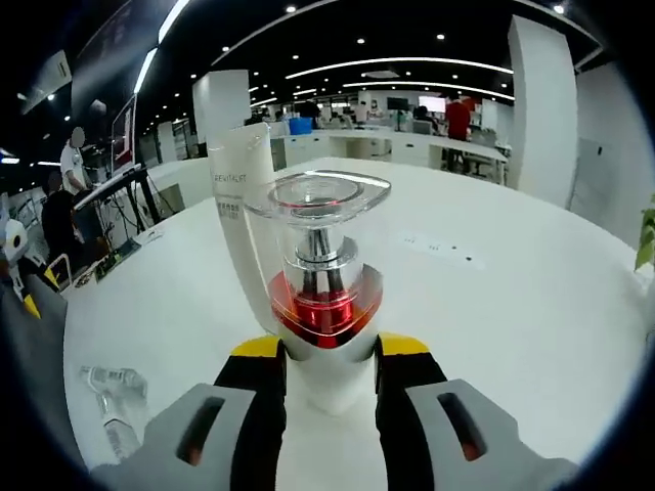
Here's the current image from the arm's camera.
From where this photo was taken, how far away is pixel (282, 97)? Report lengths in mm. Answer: 4843 mm
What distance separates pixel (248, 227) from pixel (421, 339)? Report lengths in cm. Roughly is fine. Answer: 19 cm
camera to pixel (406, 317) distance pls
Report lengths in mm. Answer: 213 mm
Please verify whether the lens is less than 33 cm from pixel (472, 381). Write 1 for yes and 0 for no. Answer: 1
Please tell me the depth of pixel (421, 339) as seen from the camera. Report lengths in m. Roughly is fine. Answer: 0.19 m
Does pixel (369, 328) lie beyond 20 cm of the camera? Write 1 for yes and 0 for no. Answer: 0
